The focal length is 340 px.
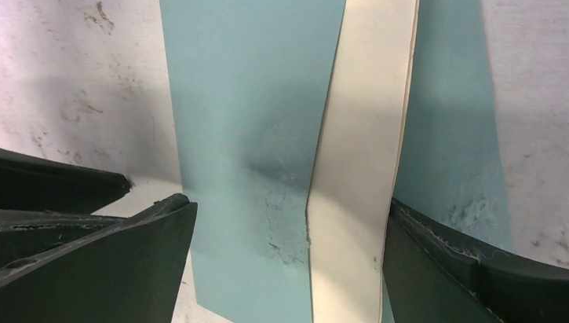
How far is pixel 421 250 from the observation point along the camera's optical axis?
0.096 m

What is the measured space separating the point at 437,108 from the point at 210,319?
8.46 inches

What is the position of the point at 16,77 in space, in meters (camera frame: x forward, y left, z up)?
(0.233, 0.184, 0.058)

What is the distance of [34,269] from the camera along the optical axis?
0.062m

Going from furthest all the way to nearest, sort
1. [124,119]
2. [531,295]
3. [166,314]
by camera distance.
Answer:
1. [124,119]
2. [166,314]
3. [531,295]

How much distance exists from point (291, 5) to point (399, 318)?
4.89 inches

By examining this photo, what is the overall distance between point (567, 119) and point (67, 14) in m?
0.242

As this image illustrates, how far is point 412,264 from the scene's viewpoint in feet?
0.336

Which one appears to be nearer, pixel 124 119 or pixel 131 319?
pixel 131 319

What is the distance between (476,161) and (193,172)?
0.470 feet

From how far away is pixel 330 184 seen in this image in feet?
0.507

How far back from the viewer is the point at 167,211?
0.120 m

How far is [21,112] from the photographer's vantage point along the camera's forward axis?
0.247 m

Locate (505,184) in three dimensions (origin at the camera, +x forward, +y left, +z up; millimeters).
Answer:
(130, -86, -9)

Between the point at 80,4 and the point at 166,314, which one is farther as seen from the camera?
the point at 80,4

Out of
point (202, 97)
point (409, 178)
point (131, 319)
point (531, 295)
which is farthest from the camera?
point (202, 97)

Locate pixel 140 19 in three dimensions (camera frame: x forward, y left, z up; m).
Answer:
(0.171, 0.073, 0.072)

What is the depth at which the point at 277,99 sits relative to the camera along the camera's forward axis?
0.507ft

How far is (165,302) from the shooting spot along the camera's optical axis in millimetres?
119

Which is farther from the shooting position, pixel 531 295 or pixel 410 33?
pixel 410 33

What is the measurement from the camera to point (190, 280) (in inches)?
9.51

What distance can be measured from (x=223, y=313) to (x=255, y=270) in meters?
0.061

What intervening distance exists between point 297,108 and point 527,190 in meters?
0.097
